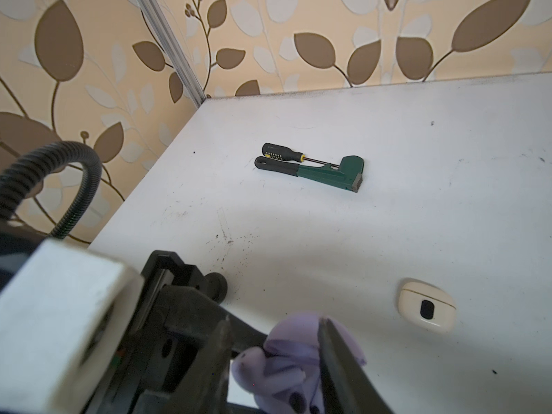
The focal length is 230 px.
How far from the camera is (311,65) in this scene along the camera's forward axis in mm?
596

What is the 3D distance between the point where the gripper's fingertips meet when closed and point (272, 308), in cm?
24.4

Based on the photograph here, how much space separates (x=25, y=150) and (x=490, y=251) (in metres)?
0.795

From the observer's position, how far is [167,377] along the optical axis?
0.116 m

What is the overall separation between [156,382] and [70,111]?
627mm

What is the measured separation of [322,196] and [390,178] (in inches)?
4.52

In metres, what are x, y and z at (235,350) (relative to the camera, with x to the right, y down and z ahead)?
(-0.022, 0.072, 0.125)

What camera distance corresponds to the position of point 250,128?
59.9 cm

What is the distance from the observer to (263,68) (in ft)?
2.133

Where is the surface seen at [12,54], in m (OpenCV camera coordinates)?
(-0.490, -0.264, 0.414)

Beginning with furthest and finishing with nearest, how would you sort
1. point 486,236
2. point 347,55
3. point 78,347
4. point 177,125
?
point 177,125 → point 347,55 → point 486,236 → point 78,347

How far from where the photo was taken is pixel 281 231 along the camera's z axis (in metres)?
0.394

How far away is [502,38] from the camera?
0.435 metres

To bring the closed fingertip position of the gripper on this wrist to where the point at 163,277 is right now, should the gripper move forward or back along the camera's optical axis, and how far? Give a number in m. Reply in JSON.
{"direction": "forward", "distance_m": 0.050}

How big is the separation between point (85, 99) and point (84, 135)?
0.076 meters

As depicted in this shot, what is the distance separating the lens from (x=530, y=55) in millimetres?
439

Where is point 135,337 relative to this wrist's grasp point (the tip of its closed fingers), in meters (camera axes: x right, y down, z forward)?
(-0.072, 0.014, 0.023)

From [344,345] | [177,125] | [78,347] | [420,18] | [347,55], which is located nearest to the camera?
[78,347]

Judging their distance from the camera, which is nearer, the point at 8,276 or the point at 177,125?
the point at 8,276

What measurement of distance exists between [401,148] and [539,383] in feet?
1.063

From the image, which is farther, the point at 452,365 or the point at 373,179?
the point at 373,179

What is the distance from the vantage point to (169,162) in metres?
0.617

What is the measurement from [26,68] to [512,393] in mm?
842

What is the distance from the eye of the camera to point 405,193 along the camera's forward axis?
0.371m

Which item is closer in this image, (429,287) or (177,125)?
(429,287)

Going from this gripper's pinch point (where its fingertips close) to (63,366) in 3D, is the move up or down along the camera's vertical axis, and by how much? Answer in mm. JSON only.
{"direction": "up", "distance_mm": 16}

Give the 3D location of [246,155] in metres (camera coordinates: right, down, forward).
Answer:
(-0.069, -0.114, 0.539)
